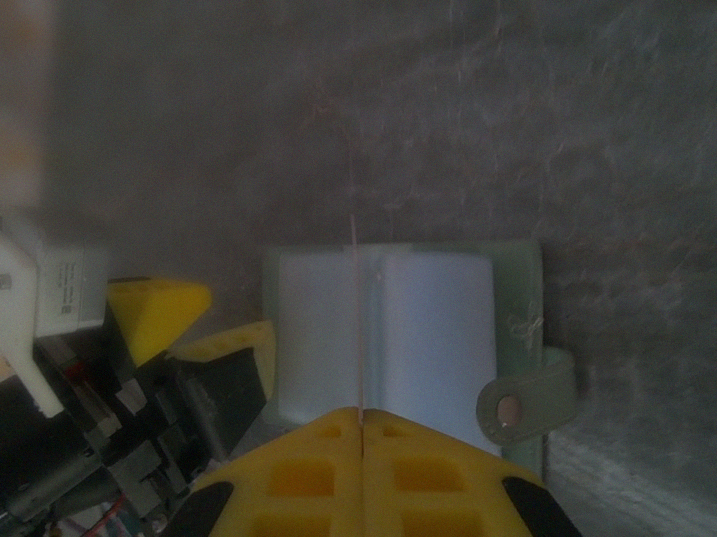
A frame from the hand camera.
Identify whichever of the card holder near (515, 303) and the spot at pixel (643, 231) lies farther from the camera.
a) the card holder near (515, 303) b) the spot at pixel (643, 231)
a)
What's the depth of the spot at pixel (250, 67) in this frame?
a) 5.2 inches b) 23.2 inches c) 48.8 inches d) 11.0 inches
d)
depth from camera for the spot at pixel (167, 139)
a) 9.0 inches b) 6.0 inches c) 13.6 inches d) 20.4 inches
c)
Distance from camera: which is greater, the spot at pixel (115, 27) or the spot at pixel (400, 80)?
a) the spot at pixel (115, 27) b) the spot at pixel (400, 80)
a)
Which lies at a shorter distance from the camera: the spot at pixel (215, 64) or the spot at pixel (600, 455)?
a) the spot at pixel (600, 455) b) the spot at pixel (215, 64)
a)
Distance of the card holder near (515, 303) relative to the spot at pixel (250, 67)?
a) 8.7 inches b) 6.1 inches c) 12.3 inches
a)
